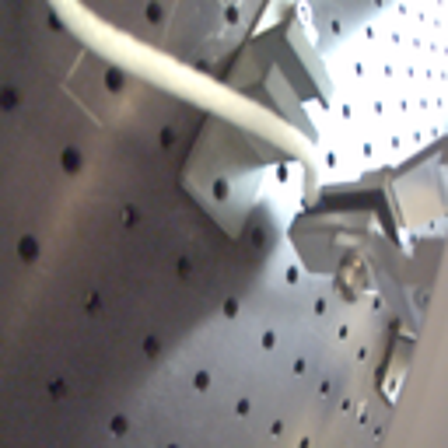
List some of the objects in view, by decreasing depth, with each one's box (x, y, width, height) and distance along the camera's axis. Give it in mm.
1. gray metal bracket: [378, 322, 38, 84], 218 mm
2. gray metal bracket: [182, 4, 150, 234], 113 mm

